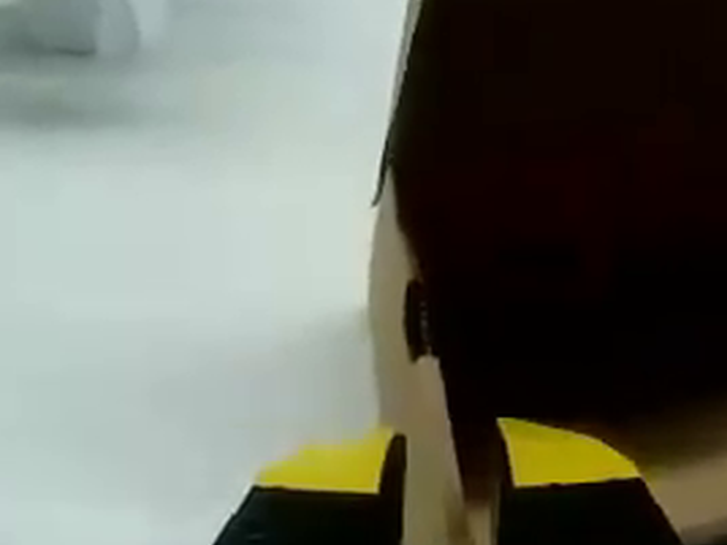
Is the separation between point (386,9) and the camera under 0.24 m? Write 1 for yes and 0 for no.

0

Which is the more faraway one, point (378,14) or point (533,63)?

Point (378,14).

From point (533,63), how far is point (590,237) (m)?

~0.098 m.

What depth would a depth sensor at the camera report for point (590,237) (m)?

~0.246 m.

